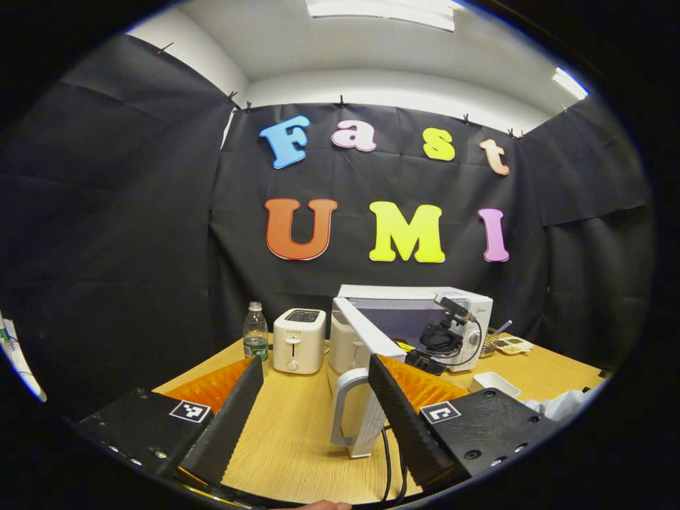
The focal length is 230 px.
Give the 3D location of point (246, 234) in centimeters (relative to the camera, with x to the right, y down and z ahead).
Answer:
(-38.0, -9.5, 86.7)

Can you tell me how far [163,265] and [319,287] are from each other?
23.97 inches

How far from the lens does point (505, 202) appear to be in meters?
0.90

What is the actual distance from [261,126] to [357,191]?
65.9 centimetres

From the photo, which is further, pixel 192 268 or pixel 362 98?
pixel 362 98

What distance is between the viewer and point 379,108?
39.17 inches

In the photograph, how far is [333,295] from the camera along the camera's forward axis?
891 millimetres

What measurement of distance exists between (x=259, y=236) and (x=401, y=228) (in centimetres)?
59.3

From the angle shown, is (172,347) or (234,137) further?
(234,137)

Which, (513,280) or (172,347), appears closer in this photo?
(172,347)

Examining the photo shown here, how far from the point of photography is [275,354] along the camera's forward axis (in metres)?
0.48

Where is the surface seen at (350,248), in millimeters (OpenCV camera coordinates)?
(45, -28, 913)

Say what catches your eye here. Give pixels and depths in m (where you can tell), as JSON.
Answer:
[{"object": "clear plastic bottle", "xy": [254, 333]}, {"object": "small white rectangular tray", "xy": [495, 382]}, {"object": "boxy white toaster", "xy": [298, 339], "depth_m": 0.476}, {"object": "swung-out microwave door", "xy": [367, 339]}]

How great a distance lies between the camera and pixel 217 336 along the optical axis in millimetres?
829

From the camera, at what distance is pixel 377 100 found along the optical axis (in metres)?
1.03

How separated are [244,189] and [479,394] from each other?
3.380ft

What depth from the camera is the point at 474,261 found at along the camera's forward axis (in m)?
0.88

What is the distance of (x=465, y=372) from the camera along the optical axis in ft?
1.50
